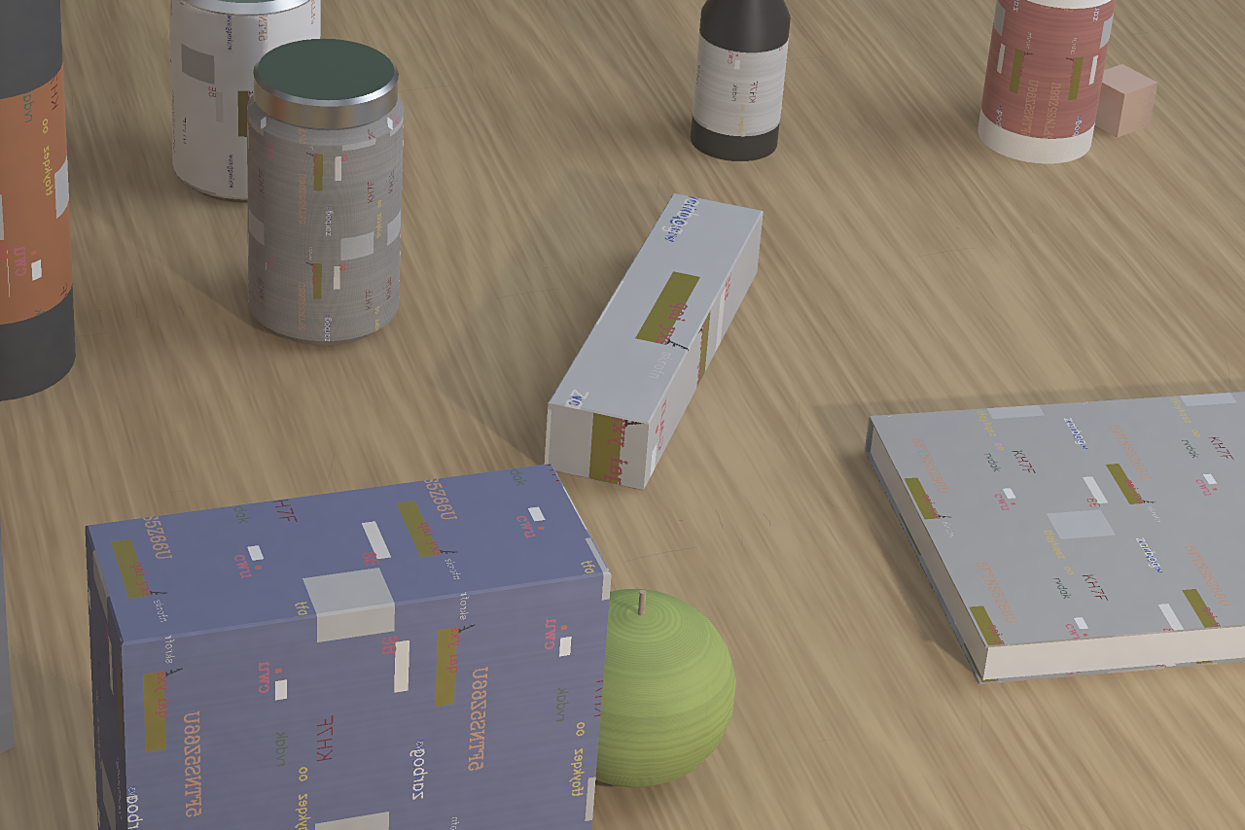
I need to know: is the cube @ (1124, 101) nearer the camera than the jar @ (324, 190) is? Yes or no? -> No
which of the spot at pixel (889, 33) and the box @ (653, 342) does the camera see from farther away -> spot at pixel (889, 33)
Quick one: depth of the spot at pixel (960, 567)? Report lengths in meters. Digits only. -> 1.23
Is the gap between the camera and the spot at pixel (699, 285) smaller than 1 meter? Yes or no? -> No
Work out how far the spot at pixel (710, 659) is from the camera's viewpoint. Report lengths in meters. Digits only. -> 1.10
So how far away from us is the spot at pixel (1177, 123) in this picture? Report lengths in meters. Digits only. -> 1.62
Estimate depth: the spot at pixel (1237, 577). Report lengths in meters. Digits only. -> 1.23
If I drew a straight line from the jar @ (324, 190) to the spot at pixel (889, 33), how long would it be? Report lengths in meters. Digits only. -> 0.48
